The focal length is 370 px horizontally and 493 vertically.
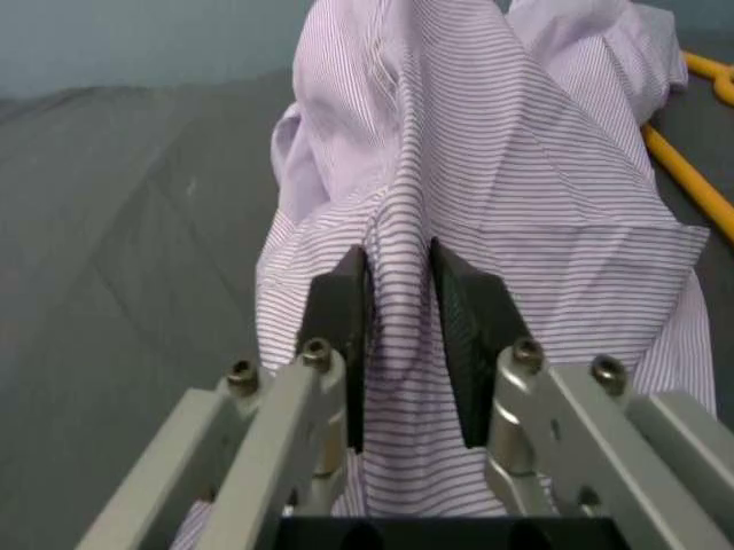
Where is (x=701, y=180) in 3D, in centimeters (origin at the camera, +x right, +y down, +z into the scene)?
(25.3, -5.2, 28.0)

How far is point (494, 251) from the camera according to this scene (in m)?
0.184

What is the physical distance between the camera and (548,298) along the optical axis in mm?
181

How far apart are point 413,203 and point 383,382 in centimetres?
5.2

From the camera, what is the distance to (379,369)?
13.5 cm

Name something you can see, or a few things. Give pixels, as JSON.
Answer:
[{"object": "shirt", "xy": [517, 138]}]

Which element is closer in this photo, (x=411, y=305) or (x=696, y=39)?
(x=411, y=305)

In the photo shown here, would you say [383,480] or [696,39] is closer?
[383,480]

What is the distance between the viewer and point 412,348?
5.31 inches

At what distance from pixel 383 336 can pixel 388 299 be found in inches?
0.40

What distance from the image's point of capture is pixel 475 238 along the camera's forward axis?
0.599 feet

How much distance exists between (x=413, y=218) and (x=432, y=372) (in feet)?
0.146

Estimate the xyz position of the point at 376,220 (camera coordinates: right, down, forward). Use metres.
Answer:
(0.005, -0.016, 0.146)

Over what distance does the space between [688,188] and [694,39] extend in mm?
247

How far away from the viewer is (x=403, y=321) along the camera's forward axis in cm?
13.5

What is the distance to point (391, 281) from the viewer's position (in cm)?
13.8

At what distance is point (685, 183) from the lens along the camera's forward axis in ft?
0.945
